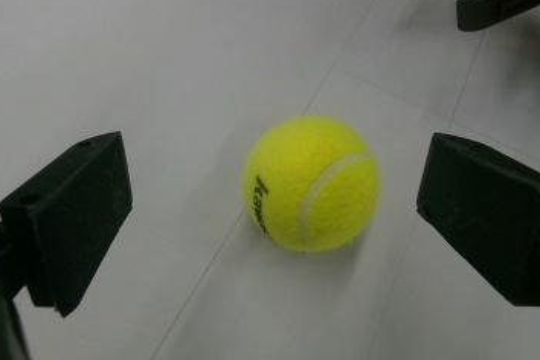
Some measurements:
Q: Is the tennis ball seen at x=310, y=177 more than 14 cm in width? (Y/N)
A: N.
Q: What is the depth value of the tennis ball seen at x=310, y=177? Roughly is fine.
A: Close to 14 cm.
